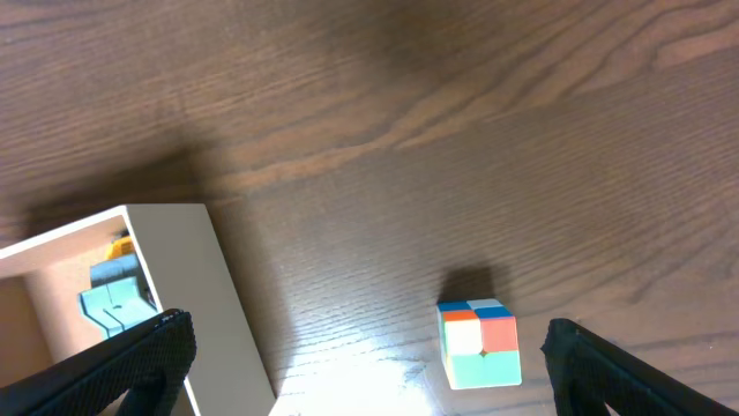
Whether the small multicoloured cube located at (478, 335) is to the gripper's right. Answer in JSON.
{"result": true}
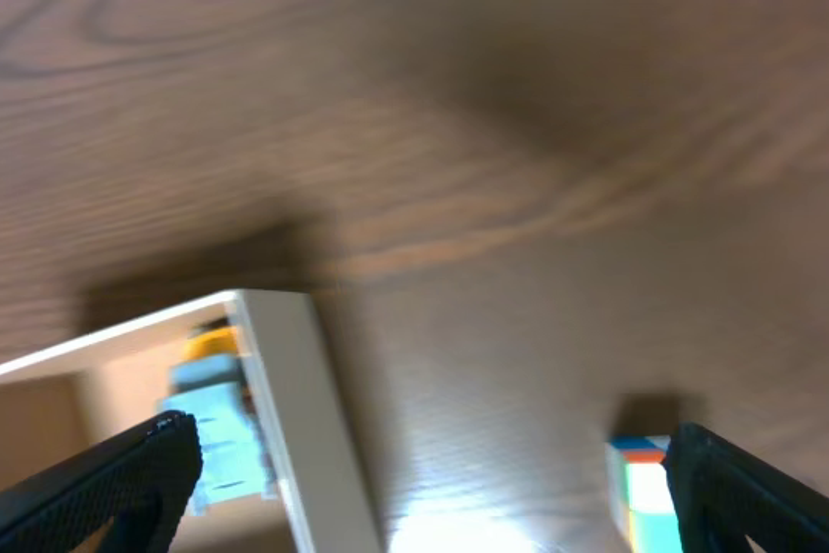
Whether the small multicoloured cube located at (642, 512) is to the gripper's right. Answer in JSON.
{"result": true}
